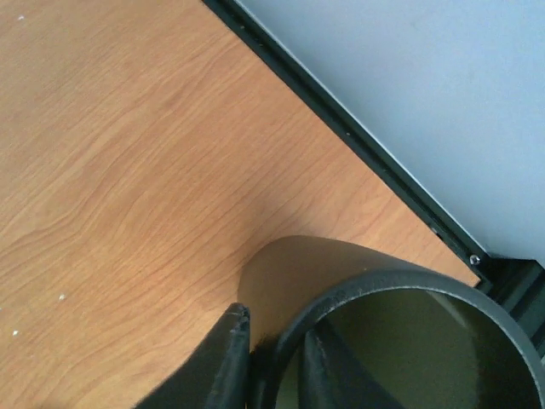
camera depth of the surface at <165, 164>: 29.2 cm
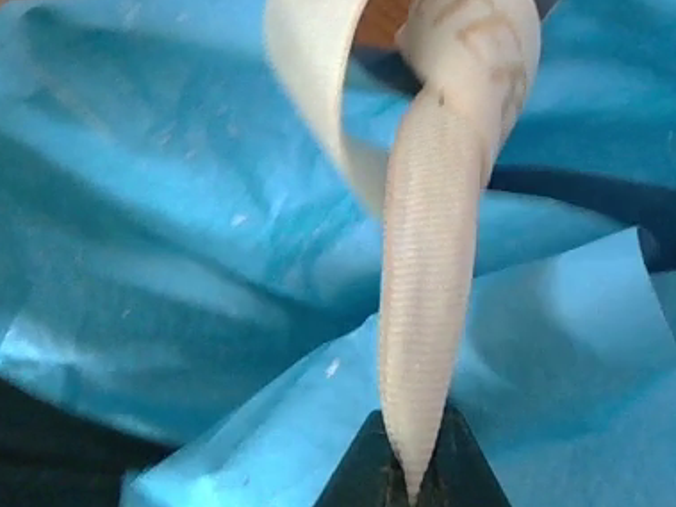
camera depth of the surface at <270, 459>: 12.0 cm
